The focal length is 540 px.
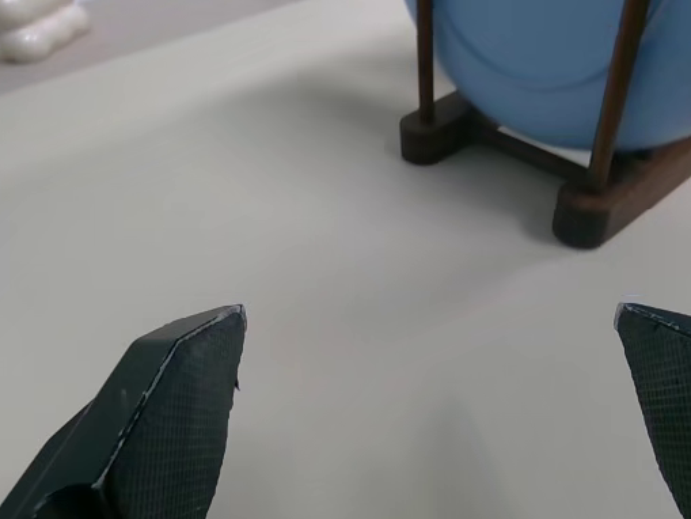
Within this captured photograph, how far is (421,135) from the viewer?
10.40 inches

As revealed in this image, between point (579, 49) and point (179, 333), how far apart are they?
0.176 metres

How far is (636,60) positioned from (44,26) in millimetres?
471

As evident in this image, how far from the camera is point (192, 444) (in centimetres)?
7.6

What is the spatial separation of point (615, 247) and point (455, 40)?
0.370 feet

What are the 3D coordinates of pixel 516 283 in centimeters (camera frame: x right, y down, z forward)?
(6.5, 0.9, 20.1)

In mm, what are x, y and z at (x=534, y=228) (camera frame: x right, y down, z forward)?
(80, -13, 225)

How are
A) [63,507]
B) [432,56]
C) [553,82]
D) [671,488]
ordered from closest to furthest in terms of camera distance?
[63,507] → [671,488] → [553,82] → [432,56]

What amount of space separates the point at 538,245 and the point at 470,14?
10.0cm

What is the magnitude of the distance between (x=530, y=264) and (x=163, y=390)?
0.556ft

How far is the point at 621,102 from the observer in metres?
0.181

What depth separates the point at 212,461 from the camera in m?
0.083

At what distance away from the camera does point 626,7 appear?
162 mm

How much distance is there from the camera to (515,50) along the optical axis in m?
0.213

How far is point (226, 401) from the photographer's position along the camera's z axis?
3.57 inches

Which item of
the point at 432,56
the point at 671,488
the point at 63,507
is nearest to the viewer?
the point at 63,507

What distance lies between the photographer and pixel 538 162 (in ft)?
0.807

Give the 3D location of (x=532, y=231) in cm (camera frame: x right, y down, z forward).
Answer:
(7.9, -1.2, 22.4)

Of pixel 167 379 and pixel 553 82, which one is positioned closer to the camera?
pixel 167 379

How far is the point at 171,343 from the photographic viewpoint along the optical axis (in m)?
0.075

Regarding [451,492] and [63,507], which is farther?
[451,492]

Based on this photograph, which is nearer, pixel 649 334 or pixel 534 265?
pixel 649 334
